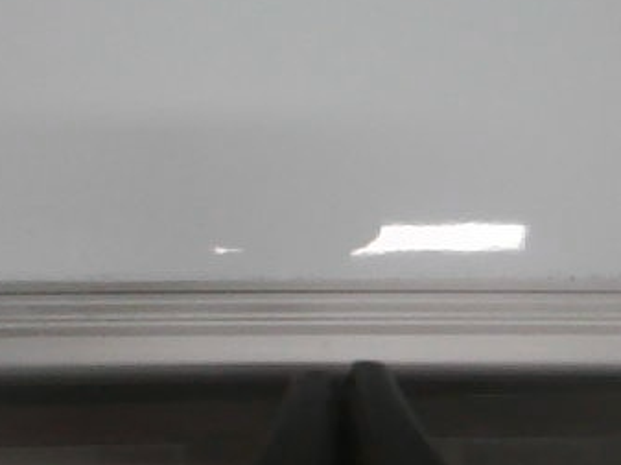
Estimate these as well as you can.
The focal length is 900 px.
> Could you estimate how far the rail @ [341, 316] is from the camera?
18.9 centimeters
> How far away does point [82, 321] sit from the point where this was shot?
18.7 centimeters
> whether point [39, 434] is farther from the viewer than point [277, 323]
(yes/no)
yes
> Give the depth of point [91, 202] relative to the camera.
20.7 centimeters
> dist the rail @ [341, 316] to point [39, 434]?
8.3 centimeters
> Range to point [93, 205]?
20.7 centimeters
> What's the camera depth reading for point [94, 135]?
21.1 centimeters
